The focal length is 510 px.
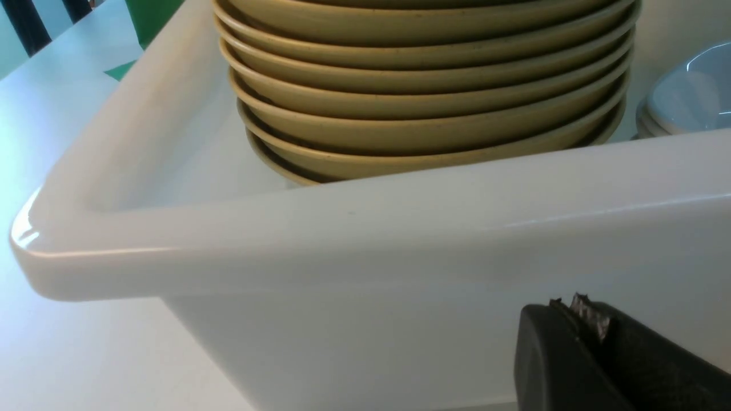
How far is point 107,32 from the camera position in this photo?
712 mm

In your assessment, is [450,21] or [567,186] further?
[450,21]

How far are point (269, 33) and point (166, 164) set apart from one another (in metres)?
0.075

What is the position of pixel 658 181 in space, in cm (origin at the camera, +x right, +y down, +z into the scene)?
(6.4, -0.7, 11.5)

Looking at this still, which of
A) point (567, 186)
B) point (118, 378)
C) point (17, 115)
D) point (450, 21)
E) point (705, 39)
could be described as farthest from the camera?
point (17, 115)

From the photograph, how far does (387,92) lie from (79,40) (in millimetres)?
678

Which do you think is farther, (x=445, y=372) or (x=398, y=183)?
(x=445, y=372)

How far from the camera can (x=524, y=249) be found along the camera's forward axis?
116 millimetres

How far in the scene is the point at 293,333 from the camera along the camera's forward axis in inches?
7.29

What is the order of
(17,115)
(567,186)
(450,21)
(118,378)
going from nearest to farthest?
(567,186) < (450,21) < (118,378) < (17,115)

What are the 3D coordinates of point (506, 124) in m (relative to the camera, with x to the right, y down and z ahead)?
(0.052, -0.033, 0.193)

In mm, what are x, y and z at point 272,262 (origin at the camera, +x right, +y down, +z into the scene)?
(-24, 13, 128)

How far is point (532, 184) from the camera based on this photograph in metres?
0.121

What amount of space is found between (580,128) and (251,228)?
5.67 inches

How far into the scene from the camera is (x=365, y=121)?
0.192 metres

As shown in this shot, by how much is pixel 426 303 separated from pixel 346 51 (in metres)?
0.091

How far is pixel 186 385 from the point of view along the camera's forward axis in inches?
10.18

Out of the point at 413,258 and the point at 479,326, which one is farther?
the point at 479,326

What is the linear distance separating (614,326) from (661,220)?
0.084 feet

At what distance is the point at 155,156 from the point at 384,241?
14.0 centimetres

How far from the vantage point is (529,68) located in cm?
18.3

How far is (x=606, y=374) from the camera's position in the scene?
0.306ft

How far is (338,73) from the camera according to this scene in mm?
186
